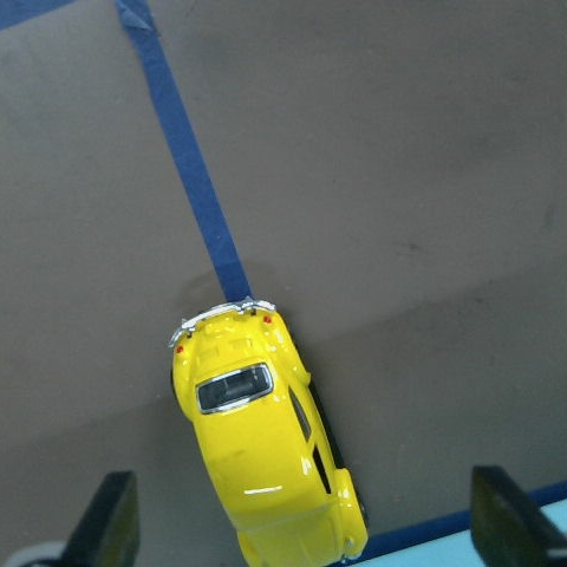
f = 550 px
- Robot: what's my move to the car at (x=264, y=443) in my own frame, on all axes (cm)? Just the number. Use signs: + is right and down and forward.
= [-1.1, -0.3, 2.0]
